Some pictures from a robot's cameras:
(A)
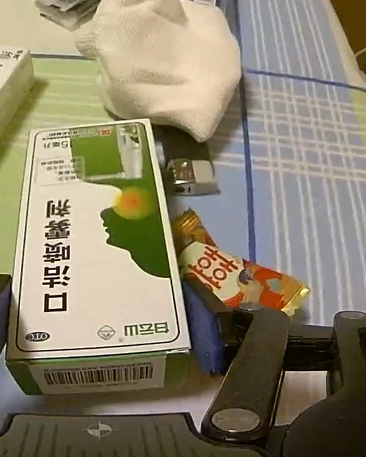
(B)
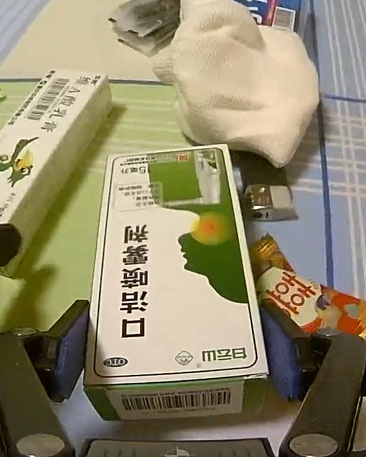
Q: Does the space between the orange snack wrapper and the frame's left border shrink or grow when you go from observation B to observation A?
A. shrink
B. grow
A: A
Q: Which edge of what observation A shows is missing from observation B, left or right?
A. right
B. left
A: A
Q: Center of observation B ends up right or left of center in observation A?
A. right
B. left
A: B
